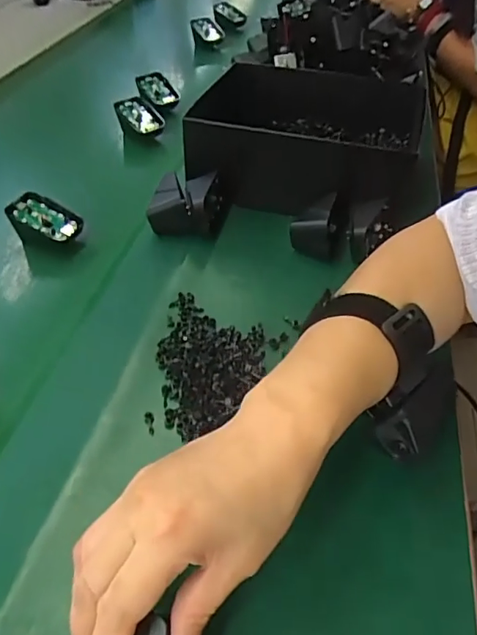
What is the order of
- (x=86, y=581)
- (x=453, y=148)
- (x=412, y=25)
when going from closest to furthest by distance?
1. (x=86, y=581)
2. (x=412, y=25)
3. (x=453, y=148)

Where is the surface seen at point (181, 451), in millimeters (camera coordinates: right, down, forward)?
(-29, 67, 249)

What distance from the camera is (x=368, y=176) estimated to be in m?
0.497

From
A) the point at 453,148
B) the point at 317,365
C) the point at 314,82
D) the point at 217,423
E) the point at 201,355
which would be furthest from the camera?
the point at 453,148

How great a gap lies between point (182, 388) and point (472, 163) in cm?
89.0

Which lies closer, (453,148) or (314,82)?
(314,82)

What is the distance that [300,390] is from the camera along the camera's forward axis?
0.832ft

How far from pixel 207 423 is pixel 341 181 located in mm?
291

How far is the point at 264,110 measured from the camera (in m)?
0.619

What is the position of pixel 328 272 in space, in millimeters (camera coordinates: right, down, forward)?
(84, -42, 476)

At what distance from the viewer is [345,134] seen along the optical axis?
622 mm

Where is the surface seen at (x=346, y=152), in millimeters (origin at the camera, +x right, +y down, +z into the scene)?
(100, -153, 478)

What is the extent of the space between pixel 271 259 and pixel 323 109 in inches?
9.49

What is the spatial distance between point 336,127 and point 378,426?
0.441m

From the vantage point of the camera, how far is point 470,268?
0.304 meters

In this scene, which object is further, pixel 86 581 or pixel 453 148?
pixel 453 148

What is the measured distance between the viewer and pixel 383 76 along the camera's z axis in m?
0.713

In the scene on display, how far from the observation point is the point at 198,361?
38.2cm

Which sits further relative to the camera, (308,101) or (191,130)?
(308,101)

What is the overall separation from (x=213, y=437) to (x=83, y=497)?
11.2 centimetres

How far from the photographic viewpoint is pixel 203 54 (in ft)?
3.023

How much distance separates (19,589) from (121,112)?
57.0cm

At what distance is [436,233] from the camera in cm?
32.9
